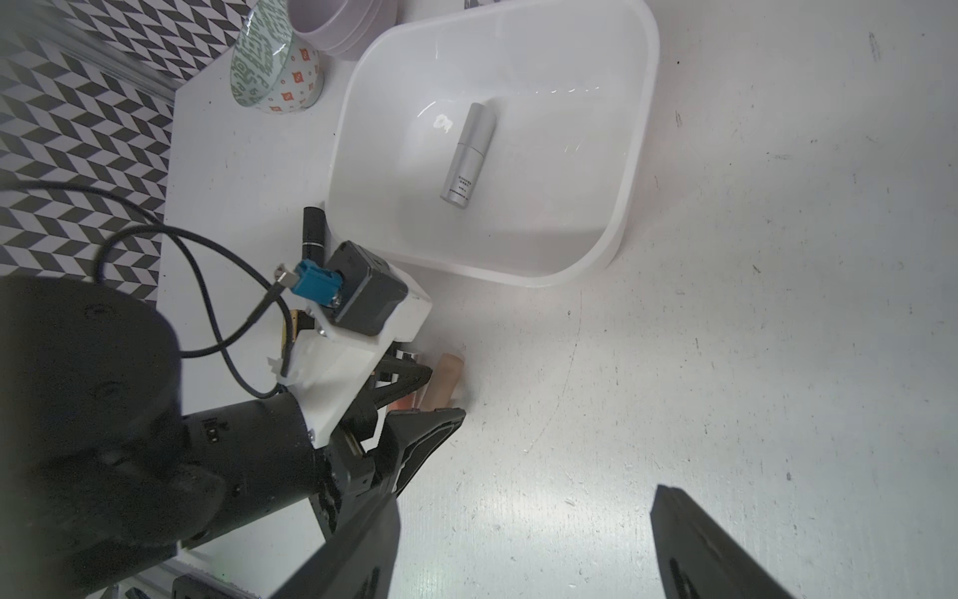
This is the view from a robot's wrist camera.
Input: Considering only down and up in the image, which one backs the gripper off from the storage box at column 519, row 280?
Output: down
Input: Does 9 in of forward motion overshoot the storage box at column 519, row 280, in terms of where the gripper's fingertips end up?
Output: yep
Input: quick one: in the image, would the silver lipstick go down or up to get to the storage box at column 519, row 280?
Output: down
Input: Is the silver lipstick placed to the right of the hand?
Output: nope
